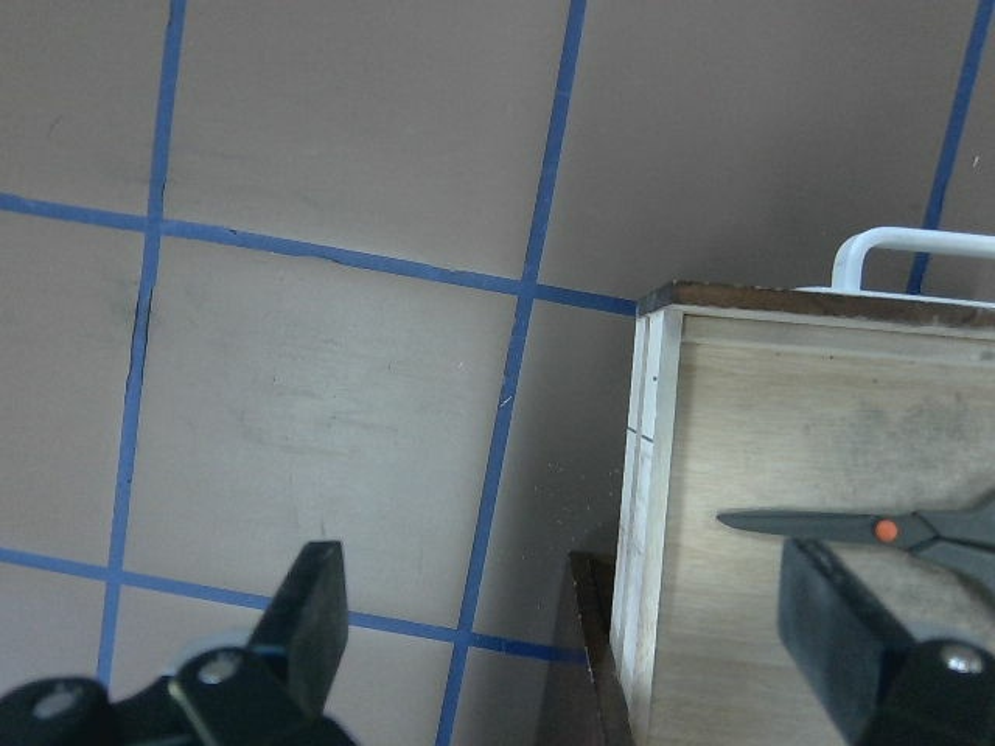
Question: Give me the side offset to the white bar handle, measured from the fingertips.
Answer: 16.9 centimeters to the right.

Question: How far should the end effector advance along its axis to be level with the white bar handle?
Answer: 20.7 centimeters.

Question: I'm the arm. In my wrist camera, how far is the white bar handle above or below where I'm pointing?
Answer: 6.1 centimeters up.

